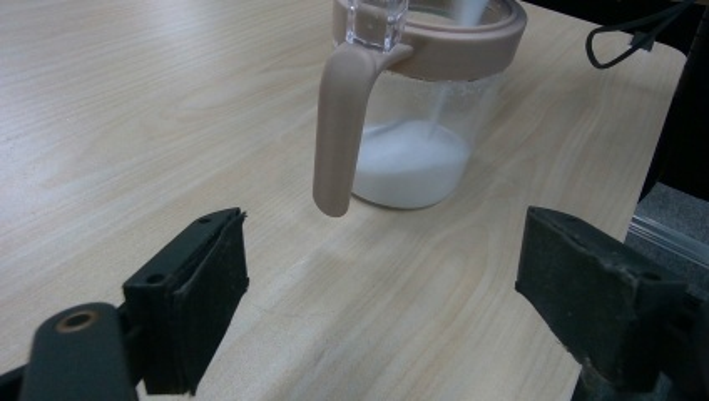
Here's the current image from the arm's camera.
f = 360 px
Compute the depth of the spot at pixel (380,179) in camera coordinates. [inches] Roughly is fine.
7 in
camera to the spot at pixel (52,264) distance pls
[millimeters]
157 mm
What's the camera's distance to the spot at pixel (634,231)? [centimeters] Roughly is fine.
99 cm
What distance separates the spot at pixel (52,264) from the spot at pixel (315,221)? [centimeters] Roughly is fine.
12 cm
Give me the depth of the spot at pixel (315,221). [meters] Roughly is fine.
0.19 m
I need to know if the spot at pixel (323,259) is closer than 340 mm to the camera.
Yes
